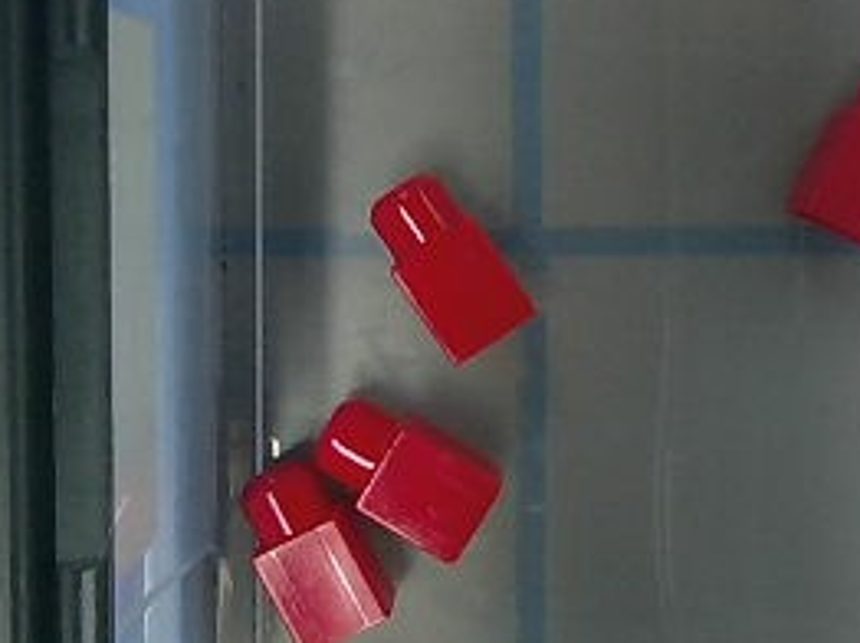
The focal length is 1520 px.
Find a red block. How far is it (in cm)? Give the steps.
Position in the image: (451, 264)
Edges: (392, 187), (501, 343)
Apparent size = sqrt((501 - 392)^2 + (343 - 187)^2) = 190 px
Real size: about 6.0 cm
Distance from the camera = focal length * real size / apparent size = 1520 * 6.0 / 190 = 48.0 cm
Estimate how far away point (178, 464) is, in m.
0.47
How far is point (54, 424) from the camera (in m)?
0.34
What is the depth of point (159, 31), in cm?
44.0
